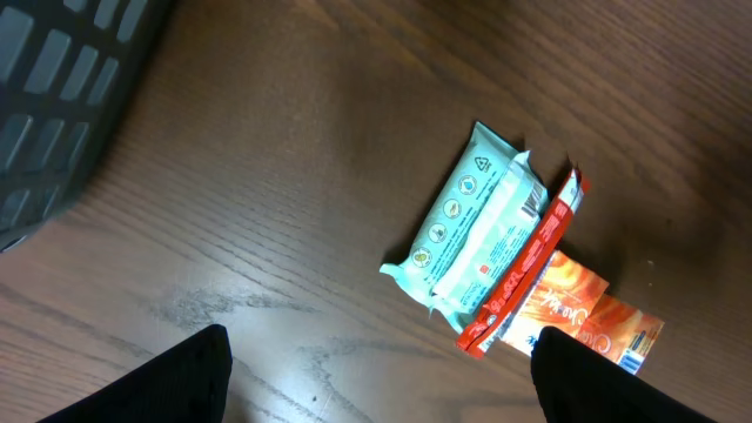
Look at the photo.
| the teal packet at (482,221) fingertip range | 17.5 cm |
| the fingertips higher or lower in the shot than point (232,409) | higher |
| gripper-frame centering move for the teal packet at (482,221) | right: 6.9 cm / down: 4.5 cm |
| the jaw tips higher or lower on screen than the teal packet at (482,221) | lower |
